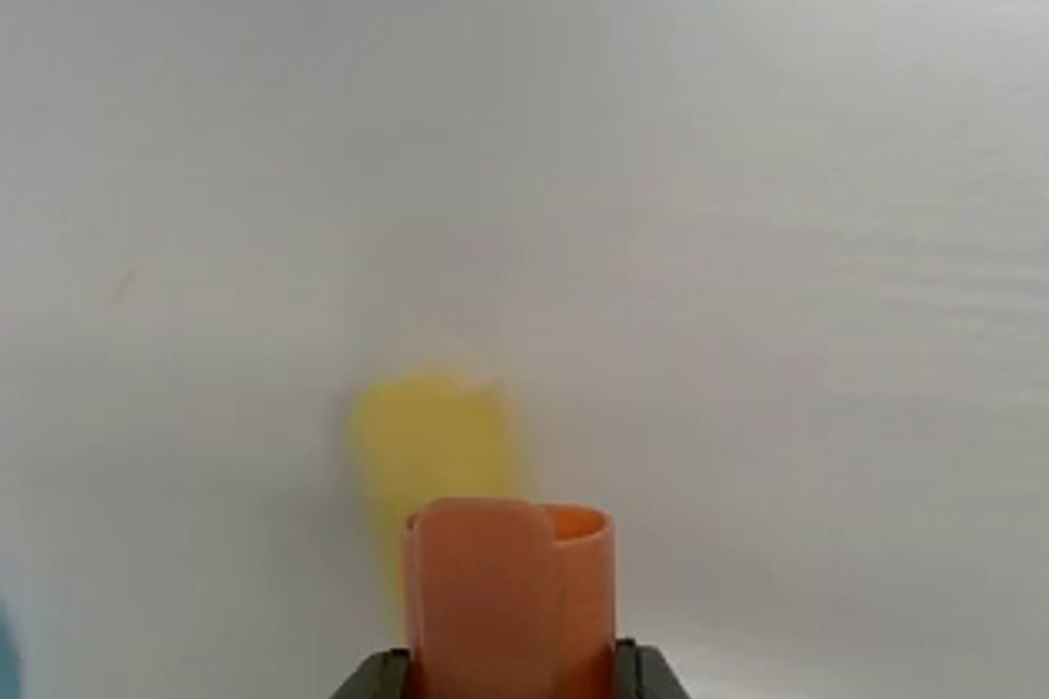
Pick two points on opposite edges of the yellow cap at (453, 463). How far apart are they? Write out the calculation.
True span ≈ 2.3 cm
Opposite edges: (362, 488), (518, 446)
Span in pixels = √((518 - 362)² + (488 - 446)²) = 162 px
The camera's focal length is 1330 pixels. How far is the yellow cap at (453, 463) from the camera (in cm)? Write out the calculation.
Distance from the camera = focal length · true span / span in pixels = 1330 · 2.3 / 162 = 18.9 cm
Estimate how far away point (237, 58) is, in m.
0.19
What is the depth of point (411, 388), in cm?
18.6
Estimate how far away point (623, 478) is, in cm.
20.2
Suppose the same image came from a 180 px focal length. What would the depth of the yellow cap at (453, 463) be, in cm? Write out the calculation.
Distance from the camera = focal length · true span / span in pixels = 180 · 2.3 / 162 = 2.6 cm
